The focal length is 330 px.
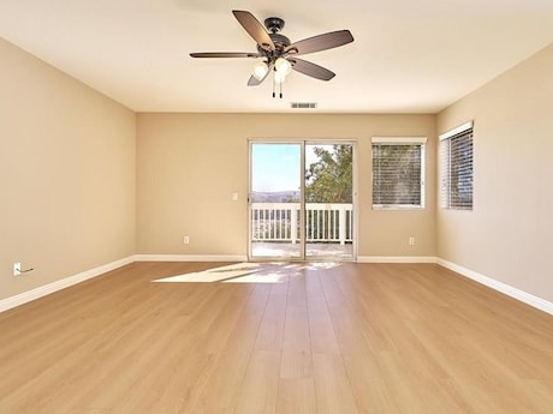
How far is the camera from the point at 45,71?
11.7 feet

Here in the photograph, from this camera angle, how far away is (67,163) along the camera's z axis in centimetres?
398

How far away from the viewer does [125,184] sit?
5253 millimetres

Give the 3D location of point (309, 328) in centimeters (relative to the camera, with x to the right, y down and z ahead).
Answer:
(27, 97, 262)

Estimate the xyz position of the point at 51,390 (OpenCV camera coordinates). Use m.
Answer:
(-1.19, 0.98, 1.82)

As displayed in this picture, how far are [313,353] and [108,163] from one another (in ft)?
13.3

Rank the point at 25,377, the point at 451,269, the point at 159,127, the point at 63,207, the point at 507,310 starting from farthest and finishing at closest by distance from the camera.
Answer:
the point at 159,127 → the point at 451,269 → the point at 63,207 → the point at 507,310 → the point at 25,377

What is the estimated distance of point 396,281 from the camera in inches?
161

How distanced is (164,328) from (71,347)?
2.00 ft

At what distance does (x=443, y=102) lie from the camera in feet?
15.2

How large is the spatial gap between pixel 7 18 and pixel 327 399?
3620 millimetres

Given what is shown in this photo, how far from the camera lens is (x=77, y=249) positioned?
4177 mm

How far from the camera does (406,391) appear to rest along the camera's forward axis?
1.71m

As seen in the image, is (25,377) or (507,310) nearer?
(25,377)

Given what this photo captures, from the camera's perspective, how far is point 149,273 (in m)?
4.67

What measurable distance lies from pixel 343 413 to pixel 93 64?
3.94 meters

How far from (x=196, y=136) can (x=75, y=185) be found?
6.55 feet

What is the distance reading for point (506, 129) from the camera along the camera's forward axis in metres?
3.46

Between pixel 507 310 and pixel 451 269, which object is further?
pixel 451 269

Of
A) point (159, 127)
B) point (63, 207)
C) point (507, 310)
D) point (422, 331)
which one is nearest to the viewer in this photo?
point (422, 331)

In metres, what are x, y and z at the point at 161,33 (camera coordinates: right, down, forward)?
(-0.97, -1.50, 2.82)

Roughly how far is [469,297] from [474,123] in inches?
88.6

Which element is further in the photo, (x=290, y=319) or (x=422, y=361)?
(x=290, y=319)
